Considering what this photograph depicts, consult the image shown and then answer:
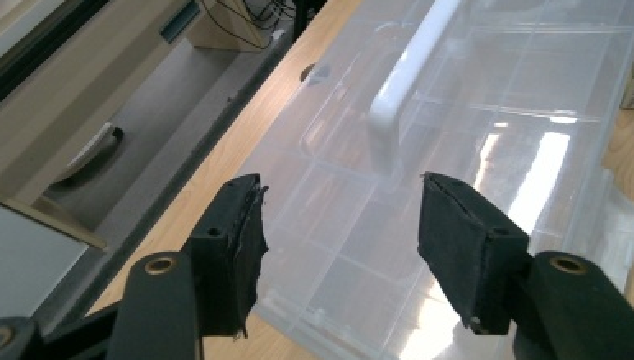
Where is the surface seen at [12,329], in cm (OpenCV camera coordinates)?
(-4.3, 2.1, 4.9)

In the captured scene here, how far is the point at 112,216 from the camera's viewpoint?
57.94 inches

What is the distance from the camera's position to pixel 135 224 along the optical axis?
4.593 feet

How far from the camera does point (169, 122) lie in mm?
1699

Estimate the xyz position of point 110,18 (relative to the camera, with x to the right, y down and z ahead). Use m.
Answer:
(-0.719, -0.561, 1.203)

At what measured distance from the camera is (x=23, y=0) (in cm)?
102.4

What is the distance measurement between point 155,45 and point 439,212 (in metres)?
1.528

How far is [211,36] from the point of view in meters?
1.843

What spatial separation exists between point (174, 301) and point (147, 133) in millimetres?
1864

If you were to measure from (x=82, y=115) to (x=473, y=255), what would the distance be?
4.782 ft

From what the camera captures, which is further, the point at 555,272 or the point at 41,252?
the point at 41,252

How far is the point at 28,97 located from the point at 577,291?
142.5 cm

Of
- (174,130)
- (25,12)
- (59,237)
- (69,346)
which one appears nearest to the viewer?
(69,346)

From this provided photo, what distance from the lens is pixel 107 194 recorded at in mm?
1563

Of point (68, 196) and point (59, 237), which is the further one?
point (68, 196)

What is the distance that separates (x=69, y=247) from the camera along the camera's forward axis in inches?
50.22

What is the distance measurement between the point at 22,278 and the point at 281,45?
1.410 m

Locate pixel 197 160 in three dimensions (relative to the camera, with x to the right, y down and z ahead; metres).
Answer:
(-0.502, -0.083, 1.476)

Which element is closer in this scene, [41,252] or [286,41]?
[41,252]

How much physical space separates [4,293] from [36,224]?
9.71 inches

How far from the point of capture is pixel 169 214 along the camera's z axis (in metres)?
0.495

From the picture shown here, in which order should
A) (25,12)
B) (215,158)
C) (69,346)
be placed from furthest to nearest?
(25,12), (215,158), (69,346)

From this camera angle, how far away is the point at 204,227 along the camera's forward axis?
0.243 ft
